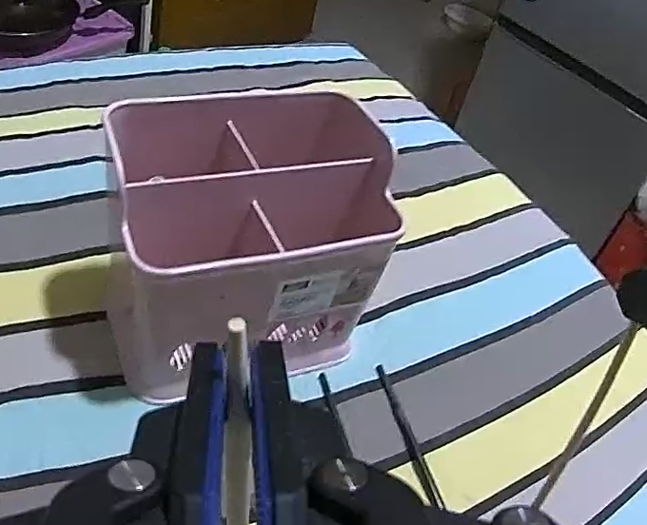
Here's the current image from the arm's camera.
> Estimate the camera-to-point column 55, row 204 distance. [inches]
Roughly 15.7 inches.
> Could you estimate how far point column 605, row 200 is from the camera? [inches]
Its depth is about 49.7 inches.
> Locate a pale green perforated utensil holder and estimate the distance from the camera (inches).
I can't find the pale green perforated utensil holder in this picture.
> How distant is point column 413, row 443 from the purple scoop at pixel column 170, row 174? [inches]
There isn't a purple scoop in this view.
